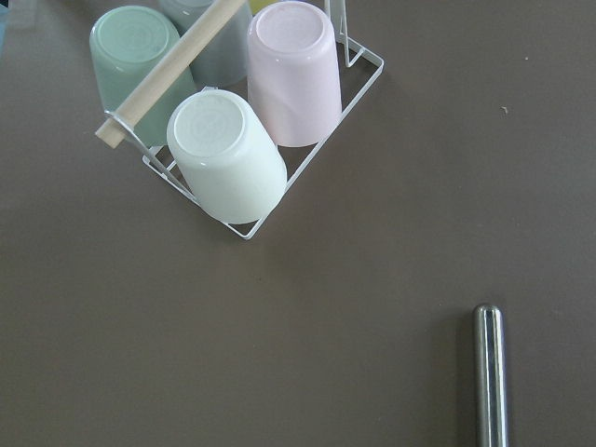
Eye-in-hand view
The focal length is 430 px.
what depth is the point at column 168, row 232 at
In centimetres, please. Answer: 42
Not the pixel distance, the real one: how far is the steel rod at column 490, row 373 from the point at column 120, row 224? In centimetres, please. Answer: 37
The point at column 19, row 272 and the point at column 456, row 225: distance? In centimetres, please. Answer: 42
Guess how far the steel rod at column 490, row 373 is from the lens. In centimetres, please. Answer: 37
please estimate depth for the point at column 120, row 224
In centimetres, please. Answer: 42
